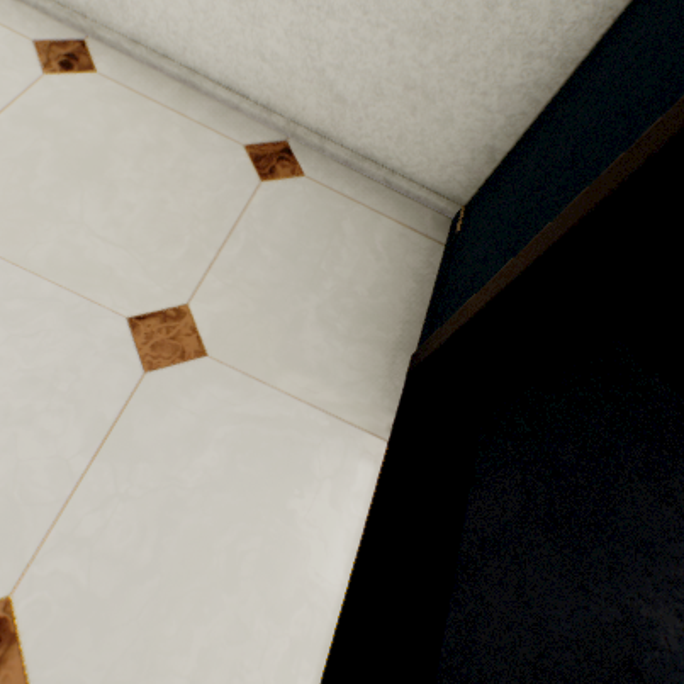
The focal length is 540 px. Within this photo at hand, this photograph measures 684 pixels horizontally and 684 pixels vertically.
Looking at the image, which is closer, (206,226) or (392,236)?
(206,226)

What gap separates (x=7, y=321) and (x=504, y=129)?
1451 mm

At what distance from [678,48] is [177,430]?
1.24 m

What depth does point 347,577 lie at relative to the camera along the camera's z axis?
4.09 ft

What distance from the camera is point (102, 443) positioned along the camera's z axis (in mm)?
1182

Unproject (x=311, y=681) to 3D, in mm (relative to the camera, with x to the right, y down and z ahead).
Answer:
(-67, 690, 1129)

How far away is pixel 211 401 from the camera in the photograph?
132cm

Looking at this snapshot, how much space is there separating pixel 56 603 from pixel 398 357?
1009 millimetres

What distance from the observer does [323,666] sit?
1150 mm

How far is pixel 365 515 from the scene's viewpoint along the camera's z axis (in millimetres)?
1329

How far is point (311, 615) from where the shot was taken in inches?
46.6

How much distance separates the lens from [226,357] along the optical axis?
1.38 m

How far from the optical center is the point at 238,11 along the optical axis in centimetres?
155

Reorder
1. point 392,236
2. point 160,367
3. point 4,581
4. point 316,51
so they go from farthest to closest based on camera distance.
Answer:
point 392,236 > point 316,51 > point 160,367 > point 4,581

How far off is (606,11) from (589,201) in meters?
0.67

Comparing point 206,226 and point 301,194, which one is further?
point 301,194

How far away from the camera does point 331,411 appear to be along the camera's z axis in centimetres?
142

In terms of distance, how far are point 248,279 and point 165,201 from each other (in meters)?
0.34

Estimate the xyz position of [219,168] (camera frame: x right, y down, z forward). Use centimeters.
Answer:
(-39, -55, 167)

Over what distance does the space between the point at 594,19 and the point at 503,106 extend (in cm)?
29

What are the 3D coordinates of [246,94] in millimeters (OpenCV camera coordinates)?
(-322, -827, 1763)

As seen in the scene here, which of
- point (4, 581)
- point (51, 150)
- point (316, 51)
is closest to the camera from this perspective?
point (4, 581)

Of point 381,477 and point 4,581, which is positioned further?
point 381,477
